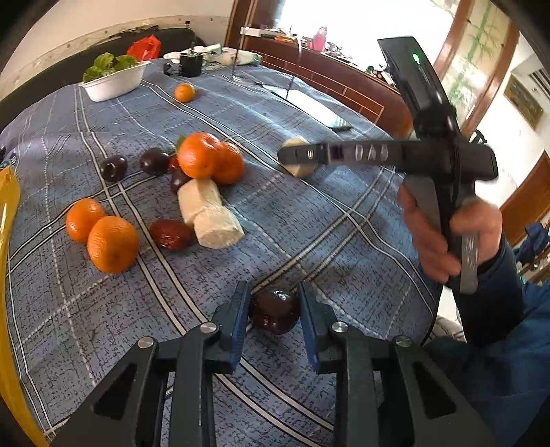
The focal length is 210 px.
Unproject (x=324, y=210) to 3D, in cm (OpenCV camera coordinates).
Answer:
(4.5, -1.8, 18.3)

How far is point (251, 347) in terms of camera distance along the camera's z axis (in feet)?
0.35

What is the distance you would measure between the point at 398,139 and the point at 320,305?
0.10 meters

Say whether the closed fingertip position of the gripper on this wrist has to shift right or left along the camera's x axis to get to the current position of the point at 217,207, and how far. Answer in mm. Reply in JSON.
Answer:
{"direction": "left", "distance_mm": 38}

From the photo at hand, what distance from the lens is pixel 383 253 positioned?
0.557 ft

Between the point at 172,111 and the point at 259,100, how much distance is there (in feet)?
0.49

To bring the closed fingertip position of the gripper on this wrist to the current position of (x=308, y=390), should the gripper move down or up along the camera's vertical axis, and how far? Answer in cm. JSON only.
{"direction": "down", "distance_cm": 5.7}

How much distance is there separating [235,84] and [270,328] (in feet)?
1.43

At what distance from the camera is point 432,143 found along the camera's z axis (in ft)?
0.29

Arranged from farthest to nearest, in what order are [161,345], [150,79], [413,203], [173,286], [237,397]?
1. [150,79]
2. [413,203]
3. [173,286]
4. [237,397]
5. [161,345]

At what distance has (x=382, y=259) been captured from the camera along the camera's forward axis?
165 mm

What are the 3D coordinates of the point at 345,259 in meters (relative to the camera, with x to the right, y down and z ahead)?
(0.055, 0.022, 0.157)

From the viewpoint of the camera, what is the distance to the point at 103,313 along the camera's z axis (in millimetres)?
94

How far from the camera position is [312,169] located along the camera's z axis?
0.681 ft

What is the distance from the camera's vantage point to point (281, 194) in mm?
184

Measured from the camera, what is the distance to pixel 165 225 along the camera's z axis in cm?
12.8

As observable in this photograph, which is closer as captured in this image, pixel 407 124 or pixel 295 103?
pixel 295 103

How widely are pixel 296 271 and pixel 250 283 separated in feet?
0.11

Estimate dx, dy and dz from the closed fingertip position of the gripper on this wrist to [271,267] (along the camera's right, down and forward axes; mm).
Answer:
(-1, -11, 9)

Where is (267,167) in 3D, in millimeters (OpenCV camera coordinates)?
(-7, -60, 195)

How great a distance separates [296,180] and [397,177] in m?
0.17

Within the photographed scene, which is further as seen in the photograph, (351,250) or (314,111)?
(314,111)

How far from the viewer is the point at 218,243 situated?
132 millimetres

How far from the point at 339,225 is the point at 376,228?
43 mm

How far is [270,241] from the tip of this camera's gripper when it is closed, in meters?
0.04

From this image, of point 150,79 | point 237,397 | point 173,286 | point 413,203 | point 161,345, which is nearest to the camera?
point 161,345
